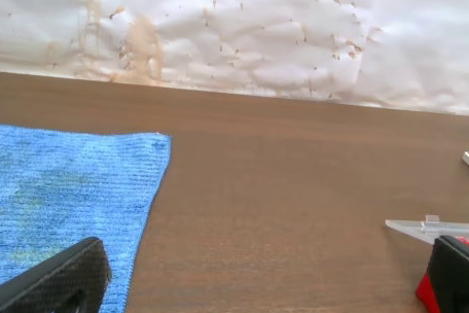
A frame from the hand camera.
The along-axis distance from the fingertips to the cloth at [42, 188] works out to 19.0 cm.
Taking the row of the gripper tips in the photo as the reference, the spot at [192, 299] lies below it.
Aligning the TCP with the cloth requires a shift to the left.
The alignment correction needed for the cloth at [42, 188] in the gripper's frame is 23.3 cm left and 12.5 cm down.
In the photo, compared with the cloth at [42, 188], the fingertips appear lower.
